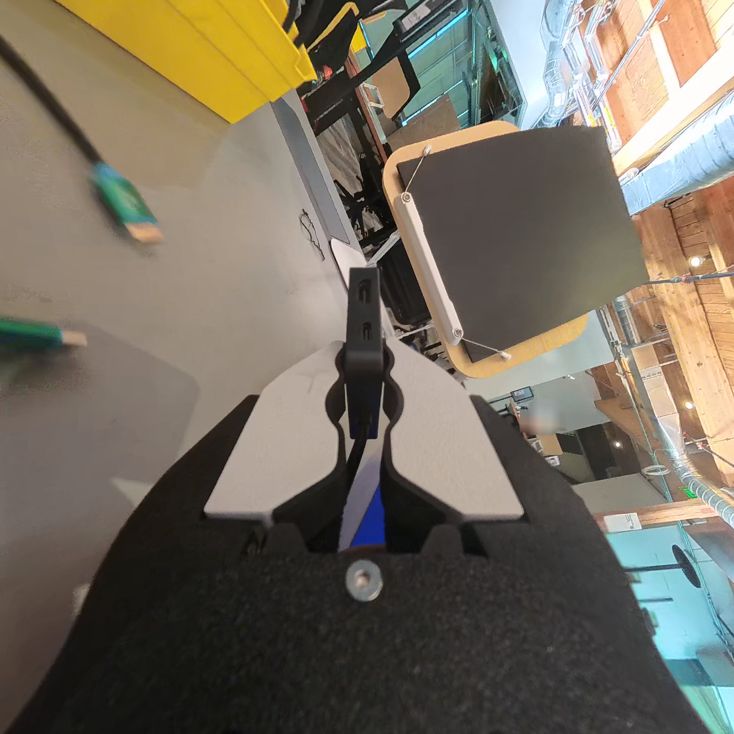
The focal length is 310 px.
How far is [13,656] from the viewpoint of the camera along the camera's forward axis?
0.094 metres

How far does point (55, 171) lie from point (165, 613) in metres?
0.217

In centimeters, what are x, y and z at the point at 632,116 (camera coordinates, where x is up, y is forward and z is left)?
(313.4, 385.7, -333.0)

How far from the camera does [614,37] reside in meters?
3.679

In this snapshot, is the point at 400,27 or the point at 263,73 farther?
the point at 400,27

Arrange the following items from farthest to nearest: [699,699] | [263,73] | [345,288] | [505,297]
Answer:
[699,699]
[345,288]
[505,297]
[263,73]

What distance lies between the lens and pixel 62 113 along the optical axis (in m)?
0.166

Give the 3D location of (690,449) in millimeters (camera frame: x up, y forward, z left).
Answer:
(-1237, 4645, -4875)

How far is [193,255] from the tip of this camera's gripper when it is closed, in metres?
0.161

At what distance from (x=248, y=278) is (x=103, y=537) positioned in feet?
0.670

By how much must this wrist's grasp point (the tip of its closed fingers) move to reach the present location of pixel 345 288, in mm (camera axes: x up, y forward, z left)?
(111, 335, 34)

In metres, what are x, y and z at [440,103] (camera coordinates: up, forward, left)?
(4.110, 4.795, -1.152)

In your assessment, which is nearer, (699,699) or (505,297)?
(505,297)

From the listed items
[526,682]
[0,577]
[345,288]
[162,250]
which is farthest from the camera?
[345,288]

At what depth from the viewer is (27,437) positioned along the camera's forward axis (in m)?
0.114

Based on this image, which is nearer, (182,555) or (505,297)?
(182,555)

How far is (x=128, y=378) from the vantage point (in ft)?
0.500

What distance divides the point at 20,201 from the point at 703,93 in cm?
404.0

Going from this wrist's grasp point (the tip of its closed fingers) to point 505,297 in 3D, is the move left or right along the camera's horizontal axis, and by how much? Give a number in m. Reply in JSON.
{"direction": "right", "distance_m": 0.197}

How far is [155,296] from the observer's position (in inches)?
7.13

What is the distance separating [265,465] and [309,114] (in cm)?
124.5

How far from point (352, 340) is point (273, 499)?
6.0cm

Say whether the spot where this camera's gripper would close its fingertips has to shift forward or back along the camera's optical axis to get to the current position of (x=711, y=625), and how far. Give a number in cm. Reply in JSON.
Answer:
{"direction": "forward", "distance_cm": 428.9}

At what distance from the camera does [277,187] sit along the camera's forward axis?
1.259 ft

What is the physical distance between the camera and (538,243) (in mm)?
459

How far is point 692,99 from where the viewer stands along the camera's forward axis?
244.6cm

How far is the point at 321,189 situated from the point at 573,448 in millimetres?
4781
